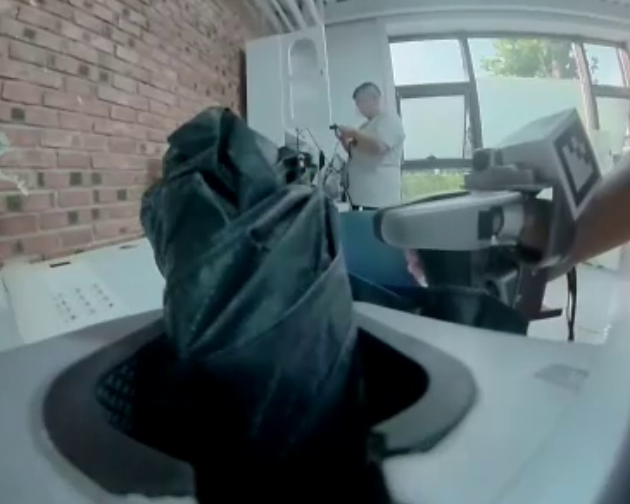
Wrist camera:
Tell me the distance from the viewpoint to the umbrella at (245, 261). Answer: approx. 7.2 cm
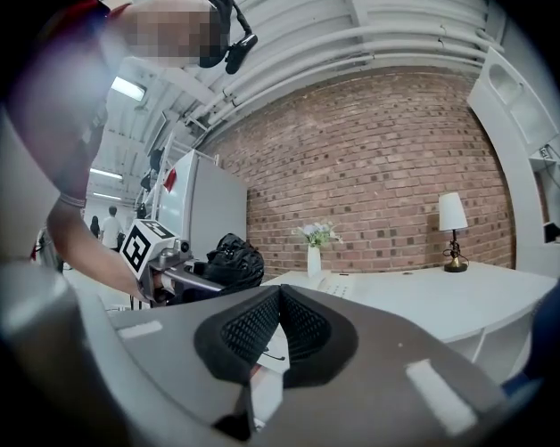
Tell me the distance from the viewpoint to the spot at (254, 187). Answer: approx. 122.1 cm
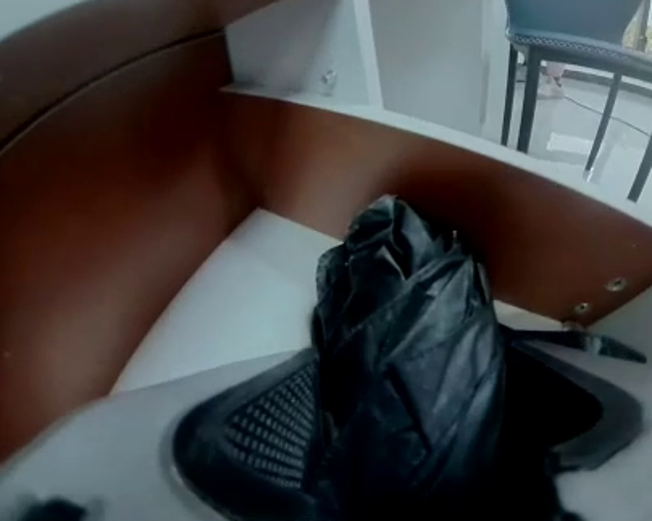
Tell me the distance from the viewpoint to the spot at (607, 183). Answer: approx. 41.1 cm
